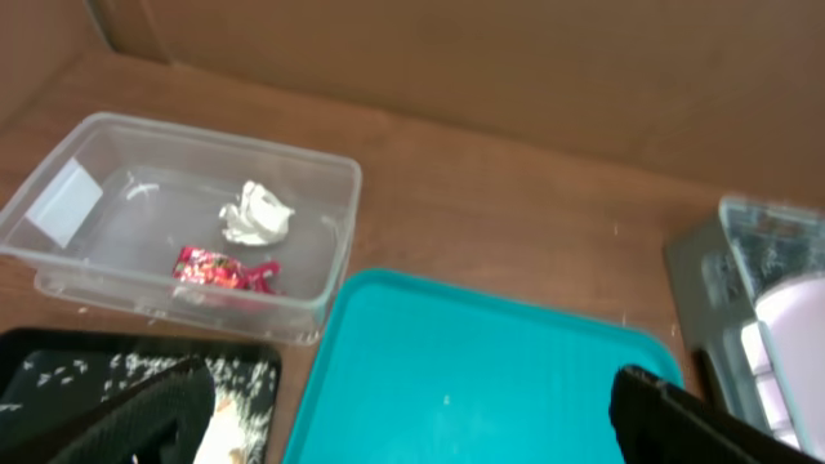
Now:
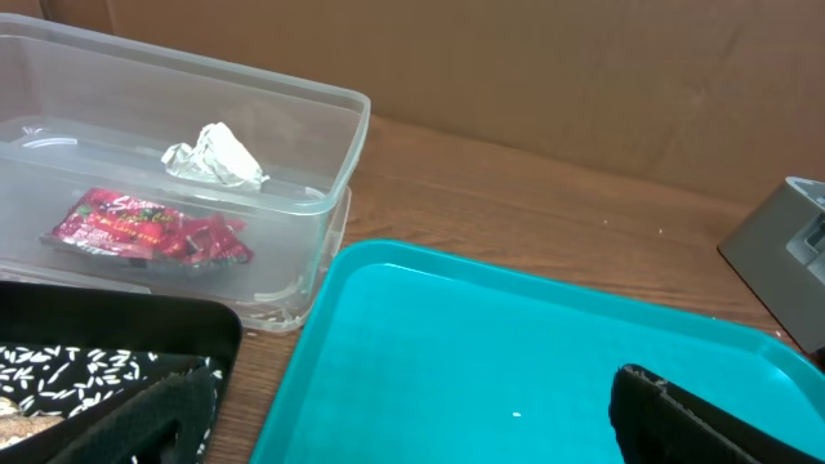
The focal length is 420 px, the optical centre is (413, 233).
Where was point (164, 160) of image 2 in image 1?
[221, 215]
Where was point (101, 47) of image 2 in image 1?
[163, 129]
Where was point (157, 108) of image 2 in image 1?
[208, 164]
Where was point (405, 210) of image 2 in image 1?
[398, 227]
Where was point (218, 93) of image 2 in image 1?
[250, 158]
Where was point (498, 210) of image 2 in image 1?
[475, 219]
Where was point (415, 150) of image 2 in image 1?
[415, 153]
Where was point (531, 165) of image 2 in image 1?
[518, 159]
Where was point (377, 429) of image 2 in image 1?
[361, 410]
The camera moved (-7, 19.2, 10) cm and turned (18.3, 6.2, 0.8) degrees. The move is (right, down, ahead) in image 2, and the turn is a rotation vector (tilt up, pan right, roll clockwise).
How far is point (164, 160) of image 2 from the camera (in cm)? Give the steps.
Same point in image 1: (221, 215)
Lens distortion: small
Without the rotation = (221, 215) rotated by (-18.3, -6.2, -0.8) degrees = (154, 359)
Shift in y = 359 − 160 = 199 px
Pixels from centre = 359 − 233 = 126 px
Depth = (focal length × move down − pixels from centre × move ahead) ÷ shift = (420 × 19.2 − 126 × 10) ÷ 199 = (8064 − 1260) ÷ 199 = 6804 ÷ 199 = 34.2 cm
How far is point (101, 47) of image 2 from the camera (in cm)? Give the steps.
Same point in image 1: (163, 129)
Lens distortion: small
Without the rotation = (163, 129) rotated by (-18.3, -6.2, -0.8) degrees = (104, 267)
Shift in y = 267 − 47 = 220 px
Pixels from centre = 267 − 233 = 34 px
Depth = (focal length × move down − pixels from centre × move ahead) ÷ shift = (420 × 19.2 − 34 × 10) ÷ 220 = (8064 − 340) ÷ 220 = 7724 ÷ 220 = 35.1 cm
